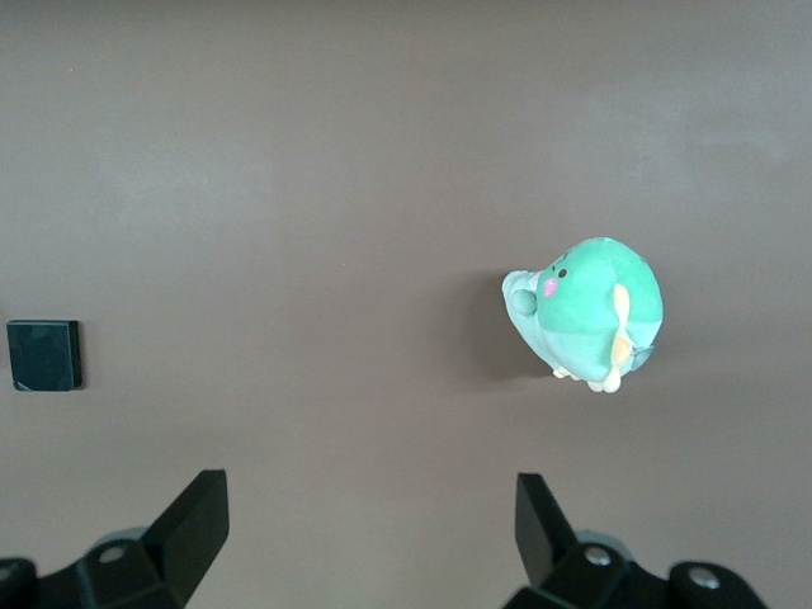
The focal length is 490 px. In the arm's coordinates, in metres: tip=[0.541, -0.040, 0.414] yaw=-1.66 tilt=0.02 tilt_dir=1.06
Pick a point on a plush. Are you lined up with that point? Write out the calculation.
Plush: at (588, 312)
Spot straight below the gripper: (403, 319)
Gap right in the image ~ 0.155 m
Gap up in the image ~ 0.026 m
Image right, in the arm's axes = (cos(yaw), sin(yaw)) = (cos(-1.66), sin(-1.66)) = (-0.089, -0.996)
Image up, in the arm's axes = (-sin(yaw), cos(yaw)) = (0.996, -0.089)
Move = gap right * image right + gap up * image up = 0.155 * (-0.089, -0.996) + 0.026 * (0.996, -0.089) = (0.012, -0.157) m
Target = tip + move = (0.541, -0.040) + (0.012, -0.157) = (0.553, -0.197) m
Distance to move = sqrt(0.012**2 + (-0.157)**2) = 0.157 m
Lined up (within 0.02 m)? 0.157 >= 0.02, so no
